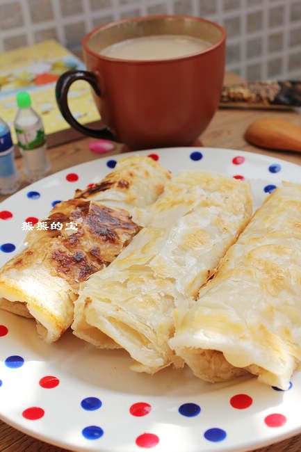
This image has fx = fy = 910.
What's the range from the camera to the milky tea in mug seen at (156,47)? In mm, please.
686 mm
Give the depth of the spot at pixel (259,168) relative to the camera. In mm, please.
637 mm
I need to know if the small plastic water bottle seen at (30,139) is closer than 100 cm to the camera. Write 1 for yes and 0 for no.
1
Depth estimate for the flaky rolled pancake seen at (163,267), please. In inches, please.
21.0 in
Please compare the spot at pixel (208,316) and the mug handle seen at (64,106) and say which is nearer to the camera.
the spot at pixel (208,316)
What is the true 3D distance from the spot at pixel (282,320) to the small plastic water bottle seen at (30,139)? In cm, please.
27.1 cm
